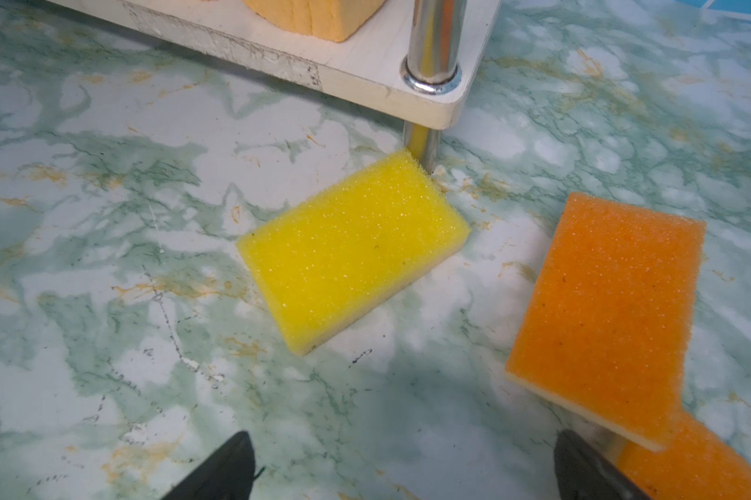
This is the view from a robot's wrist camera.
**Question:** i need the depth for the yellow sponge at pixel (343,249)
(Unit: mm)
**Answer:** 171 millimeters

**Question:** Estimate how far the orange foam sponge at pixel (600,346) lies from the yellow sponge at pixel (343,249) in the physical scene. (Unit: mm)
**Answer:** 135 millimeters

